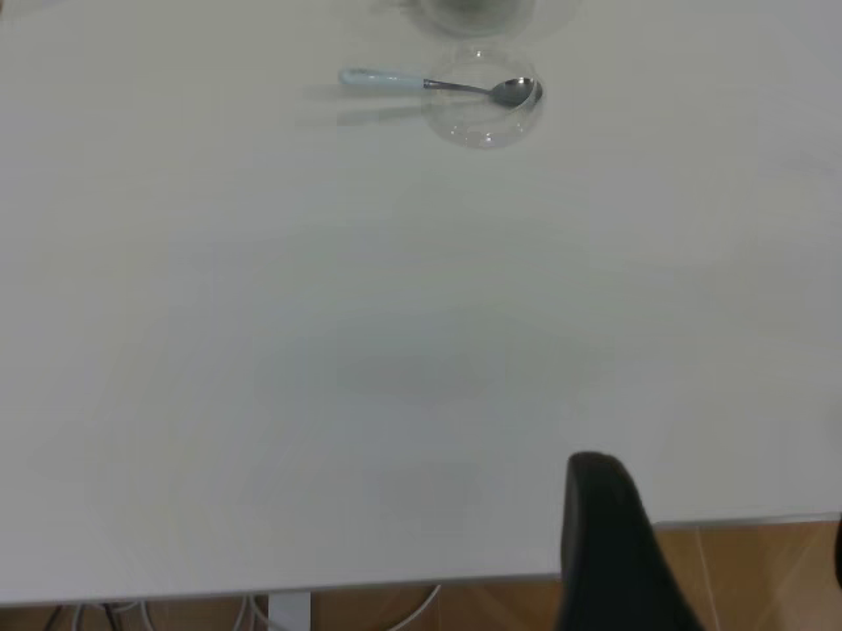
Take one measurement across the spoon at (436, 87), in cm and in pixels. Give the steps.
Physical size ≈ 14.9 cm
Opposite edges: (339, 82), (541, 93)
Size in pixels = sqrt((541 - 339)^2 + (93 - 82)^2) = 202 px
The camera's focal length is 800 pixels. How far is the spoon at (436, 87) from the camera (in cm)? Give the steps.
Depth = focal length * physical size / size in pixels = 800 * 14.9 / 202 = 59.0 cm
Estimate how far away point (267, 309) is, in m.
0.518
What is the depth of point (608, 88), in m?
0.591
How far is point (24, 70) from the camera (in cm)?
60.4
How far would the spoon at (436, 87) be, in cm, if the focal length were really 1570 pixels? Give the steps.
Depth = focal length * physical size / size in pixels = 1570 * 14.9 / 202 = 115.8 cm
